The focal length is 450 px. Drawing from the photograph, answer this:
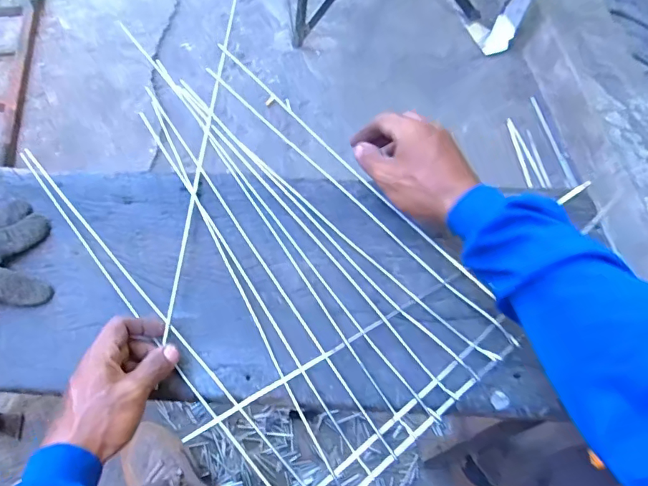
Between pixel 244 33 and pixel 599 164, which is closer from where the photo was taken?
pixel 599 164

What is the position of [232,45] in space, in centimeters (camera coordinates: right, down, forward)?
(-23.2, -48.0, 113.3)

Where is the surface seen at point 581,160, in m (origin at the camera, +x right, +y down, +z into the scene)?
(0.537, -0.167, 1.055)

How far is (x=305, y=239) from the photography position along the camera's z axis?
18.96 inches

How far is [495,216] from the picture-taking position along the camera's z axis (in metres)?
0.354

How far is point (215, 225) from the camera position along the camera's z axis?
477 millimetres

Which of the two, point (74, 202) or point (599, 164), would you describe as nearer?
point (74, 202)

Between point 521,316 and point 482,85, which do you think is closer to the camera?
point 521,316

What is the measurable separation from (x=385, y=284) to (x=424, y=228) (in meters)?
0.075

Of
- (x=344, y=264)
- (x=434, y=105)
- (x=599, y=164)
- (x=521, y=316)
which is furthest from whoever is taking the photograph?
(x=434, y=105)

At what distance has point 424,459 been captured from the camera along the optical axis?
0.770 m

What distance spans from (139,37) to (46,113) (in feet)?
0.967

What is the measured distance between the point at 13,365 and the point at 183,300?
0.173 metres

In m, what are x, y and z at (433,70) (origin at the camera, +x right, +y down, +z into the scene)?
(0.251, -0.403, 1.155)

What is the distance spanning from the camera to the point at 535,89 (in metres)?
1.154

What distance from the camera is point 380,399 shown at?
420 mm

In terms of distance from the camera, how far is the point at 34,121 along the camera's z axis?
3.215 ft

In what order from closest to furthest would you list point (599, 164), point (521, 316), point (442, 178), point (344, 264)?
point (521, 316), point (442, 178), point (344, 264), point (599, 164)

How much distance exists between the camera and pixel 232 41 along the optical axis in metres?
1.120

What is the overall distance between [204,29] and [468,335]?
102.0 cm

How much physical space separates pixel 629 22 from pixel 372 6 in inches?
38.12

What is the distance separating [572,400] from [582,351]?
35 mm

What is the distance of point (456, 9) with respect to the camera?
1.230m
